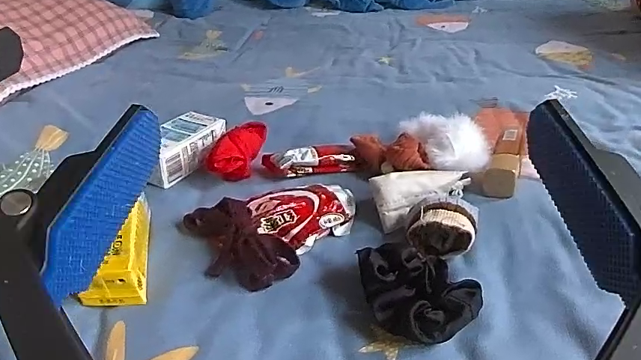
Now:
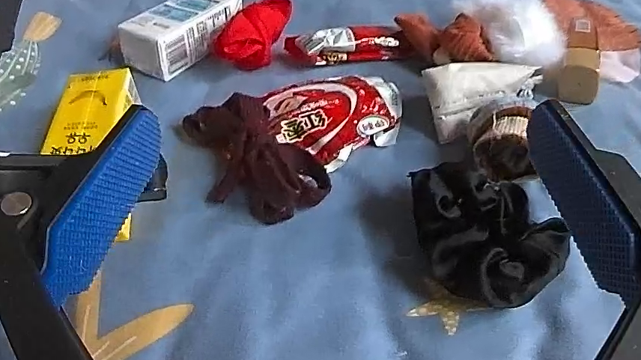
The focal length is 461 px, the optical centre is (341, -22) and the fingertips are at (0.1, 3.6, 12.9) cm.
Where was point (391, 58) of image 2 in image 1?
[347, 170]
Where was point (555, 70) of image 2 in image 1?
[480, 173]
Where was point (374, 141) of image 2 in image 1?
[332, 232]
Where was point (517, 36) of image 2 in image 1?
[448, 149]
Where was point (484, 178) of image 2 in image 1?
[414, 254]
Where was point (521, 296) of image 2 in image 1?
[442, 334]
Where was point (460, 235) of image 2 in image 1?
[393, 292]
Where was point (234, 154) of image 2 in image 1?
[225, 242]
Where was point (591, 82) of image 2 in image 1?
[510, 181]
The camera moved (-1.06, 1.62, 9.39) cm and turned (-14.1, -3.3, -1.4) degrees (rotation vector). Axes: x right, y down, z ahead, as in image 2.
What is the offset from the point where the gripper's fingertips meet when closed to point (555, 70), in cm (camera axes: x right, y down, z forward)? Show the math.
Same point in image 1: (480, 173)
Lens distortion: too large to triangulate
Estimated depth: about 30.1 cm
Right of the camera: about 15.4 cm
Down from the camera: about 6.6 cm
Offset = (right, down, depth) - fingertips = (15.4, 6.6, 30.1) - (0.1, 3.6, 12.9) = (15.3, 3.0, 17.2) cm
Between the fingers? no
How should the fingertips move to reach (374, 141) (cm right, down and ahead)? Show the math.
Same point in image 1: (332, 232)
Lens distortion: too large to triangulate
Estimated depth: about 27.1 cm
Right of the camera: about 2.0 cm
Down from the camera: about 10.0 cm
Offset = (right, down, depth) - fingertips = (2.0, 10.0, 27.1) - (0.1, 3.6, 12.9) = (1.9, 6.4, 14.2) cm
Between the fingers? no
